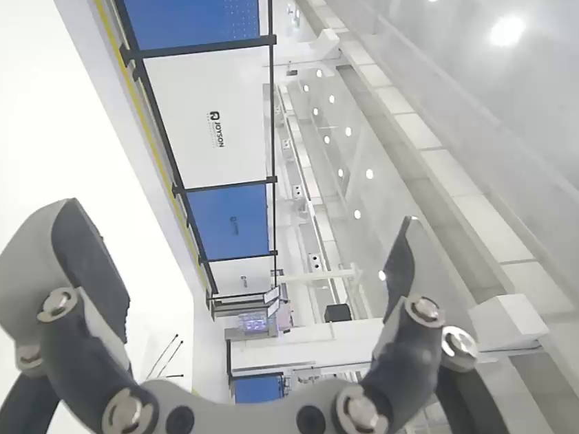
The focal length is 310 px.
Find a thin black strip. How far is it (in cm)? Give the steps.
Position in the image: (233, 46)
Edge pixels: (128, 56), (276, 39)
Span in pixels = sqrt((276 - 128)^2 + (56 - 39)^2) = 149 px
Actual span: about 102.3 cm
Distance = focal length * actual span / span in pixels = 310 * 102.3 / 149 = 212.8 cm
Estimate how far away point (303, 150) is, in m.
7.161
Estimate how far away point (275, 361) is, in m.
3.689
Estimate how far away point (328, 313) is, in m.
4.095
